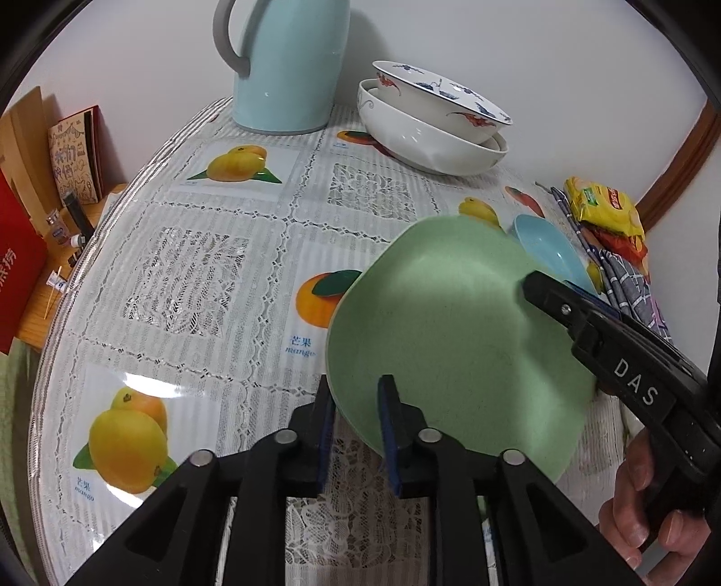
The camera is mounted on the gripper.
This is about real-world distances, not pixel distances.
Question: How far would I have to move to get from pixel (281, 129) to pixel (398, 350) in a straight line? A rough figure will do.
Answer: 0.28 m.

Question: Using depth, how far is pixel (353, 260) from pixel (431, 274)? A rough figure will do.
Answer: 0.06 m.

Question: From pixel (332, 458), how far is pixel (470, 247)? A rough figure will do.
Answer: 0.15 m.

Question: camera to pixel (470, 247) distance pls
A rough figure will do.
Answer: 0.17 m.

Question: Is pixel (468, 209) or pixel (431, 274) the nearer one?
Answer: Pixel (431, 274).

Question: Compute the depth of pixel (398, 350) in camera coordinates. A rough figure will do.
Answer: 0.15 m.

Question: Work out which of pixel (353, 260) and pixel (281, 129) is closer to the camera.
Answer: Pixel (353, 260).

